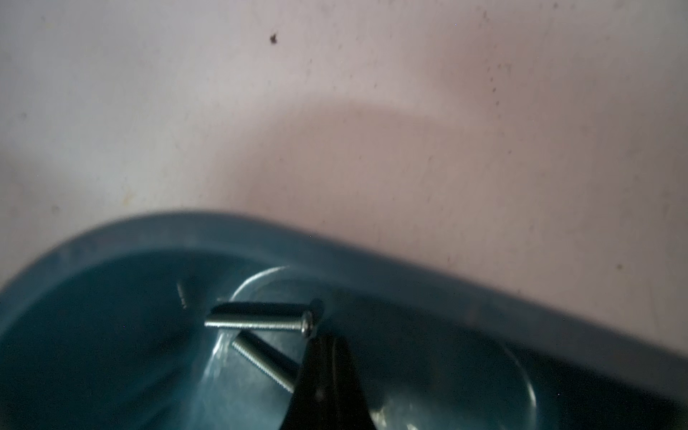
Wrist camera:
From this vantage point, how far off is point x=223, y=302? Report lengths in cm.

roughly 10.1cm

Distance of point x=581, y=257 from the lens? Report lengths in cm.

roughly 9.3cm

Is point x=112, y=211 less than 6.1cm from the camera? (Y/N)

N

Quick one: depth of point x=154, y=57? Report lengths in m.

roughly 0.108m

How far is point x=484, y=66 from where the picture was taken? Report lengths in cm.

roughly 9.8cm

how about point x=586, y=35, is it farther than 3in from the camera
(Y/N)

Y

